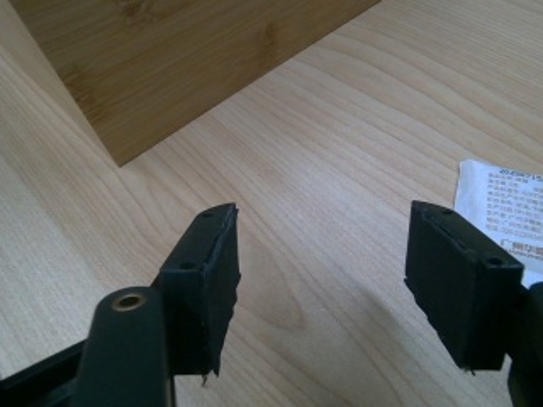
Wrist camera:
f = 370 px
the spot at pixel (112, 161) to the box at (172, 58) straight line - 4.9 centimeters
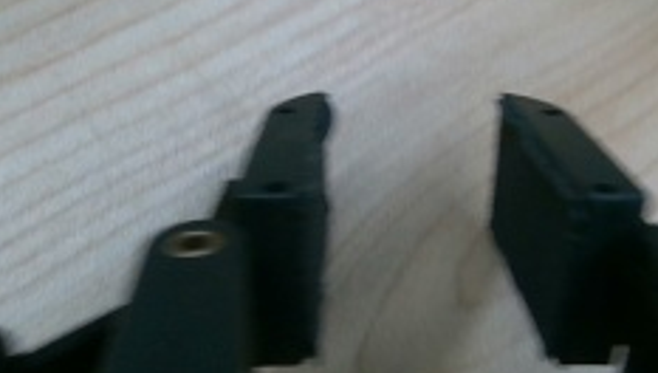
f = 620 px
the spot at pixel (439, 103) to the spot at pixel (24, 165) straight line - 7.7 centimeters
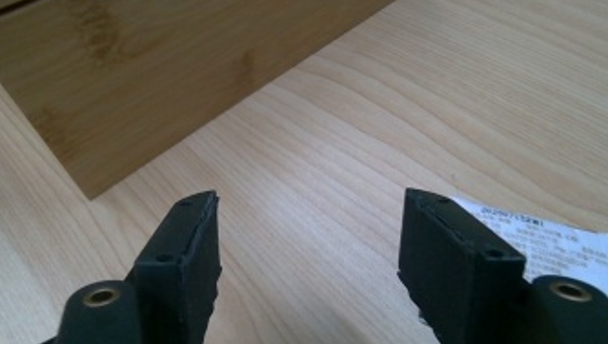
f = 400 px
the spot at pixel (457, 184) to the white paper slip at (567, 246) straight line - 4.1 centimeters
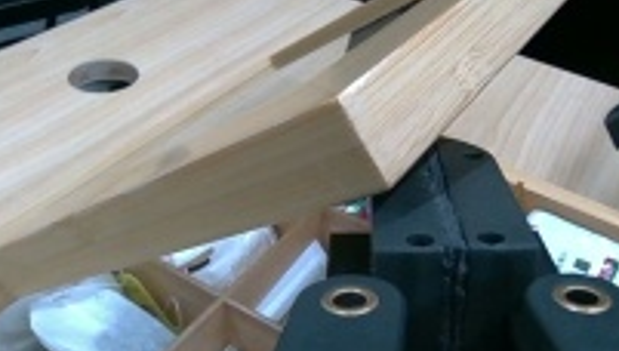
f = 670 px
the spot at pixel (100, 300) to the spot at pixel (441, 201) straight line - 20.4 centimeters
